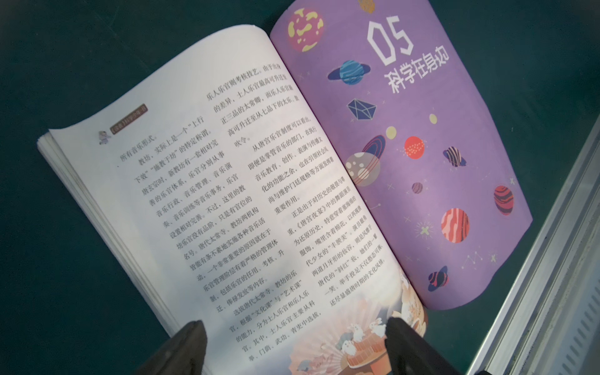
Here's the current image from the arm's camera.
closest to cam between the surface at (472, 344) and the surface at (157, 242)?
the surface at (157, 242)
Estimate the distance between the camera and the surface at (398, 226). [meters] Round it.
0.17 m
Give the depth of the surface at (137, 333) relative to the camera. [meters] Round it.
0.14 m
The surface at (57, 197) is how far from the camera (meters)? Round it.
0.14 m
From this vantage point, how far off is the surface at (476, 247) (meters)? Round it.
0.17 m
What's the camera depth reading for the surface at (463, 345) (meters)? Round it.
0.21 m
